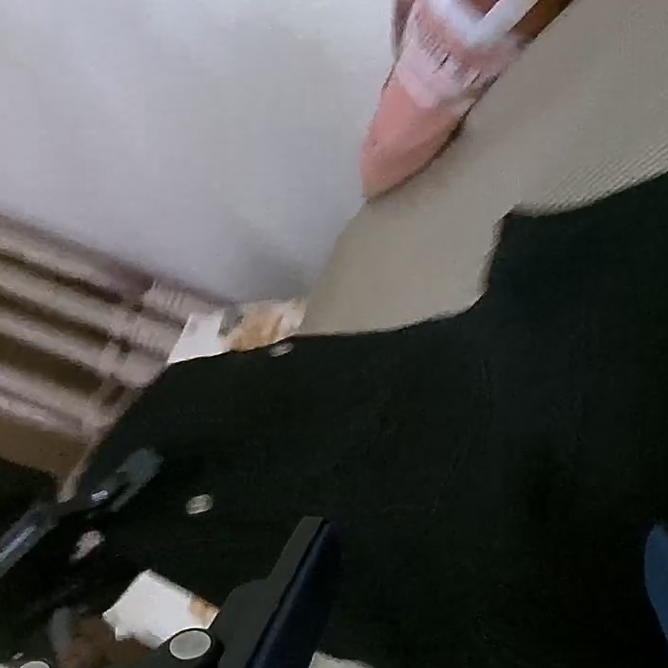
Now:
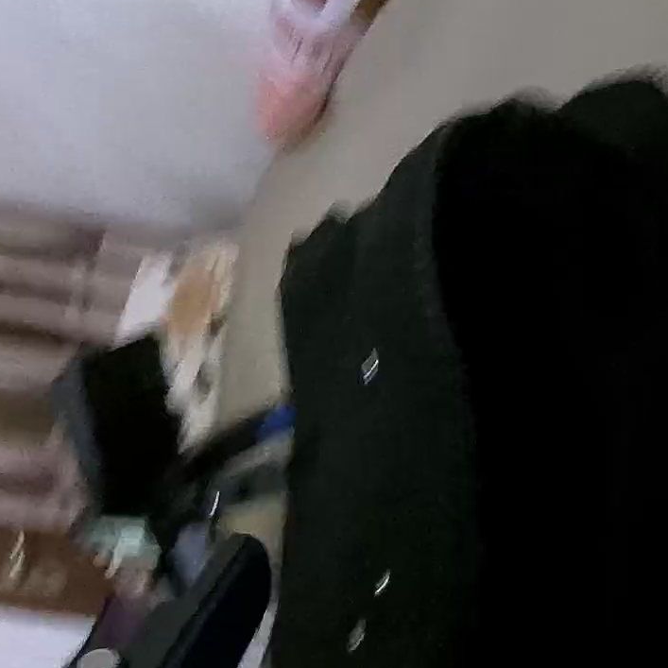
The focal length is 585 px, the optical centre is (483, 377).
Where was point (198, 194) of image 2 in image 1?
[261, 251]
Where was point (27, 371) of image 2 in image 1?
[53, 406]
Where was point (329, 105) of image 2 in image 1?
[456, 138]
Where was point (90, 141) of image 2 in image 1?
[155, 171]
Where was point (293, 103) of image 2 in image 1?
[419, 132]
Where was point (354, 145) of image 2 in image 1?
[515, 171]
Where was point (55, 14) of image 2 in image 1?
[144, 16]
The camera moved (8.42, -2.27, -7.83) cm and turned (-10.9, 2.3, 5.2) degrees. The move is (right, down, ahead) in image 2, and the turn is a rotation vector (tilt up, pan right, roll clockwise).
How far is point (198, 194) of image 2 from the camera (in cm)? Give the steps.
Match in image 1: (261, 251)
Lens distortion: too large to triangulate
Estimated depth ≈ 108.2 cm
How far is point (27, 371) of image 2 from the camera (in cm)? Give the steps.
Match in image 1: (53, 406)
Lens distortion: too large to triangulate
Estimated depth ≈ 105.0 cm
